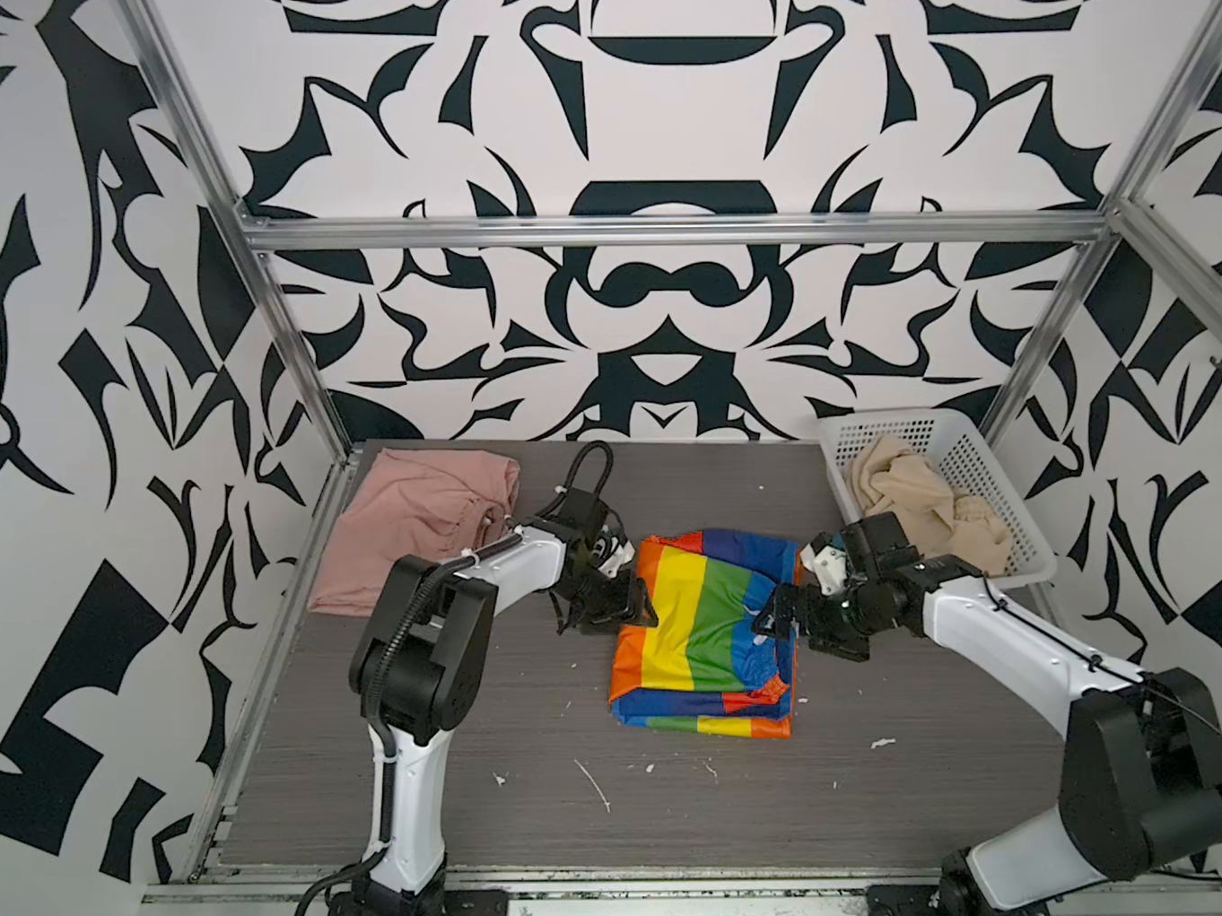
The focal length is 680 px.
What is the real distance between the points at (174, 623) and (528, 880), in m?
0.538
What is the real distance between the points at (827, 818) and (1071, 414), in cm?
72.7
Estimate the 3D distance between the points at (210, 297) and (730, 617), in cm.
82.1
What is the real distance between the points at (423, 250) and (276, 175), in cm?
20.2
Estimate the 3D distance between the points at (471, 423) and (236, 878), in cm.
77.1
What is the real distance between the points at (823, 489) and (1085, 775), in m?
0.711
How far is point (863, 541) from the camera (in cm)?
74.8
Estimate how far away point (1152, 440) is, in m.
0.889
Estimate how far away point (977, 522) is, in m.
1.031
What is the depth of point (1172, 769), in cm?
47.8
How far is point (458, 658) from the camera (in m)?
0.549
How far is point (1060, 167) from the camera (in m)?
0.914
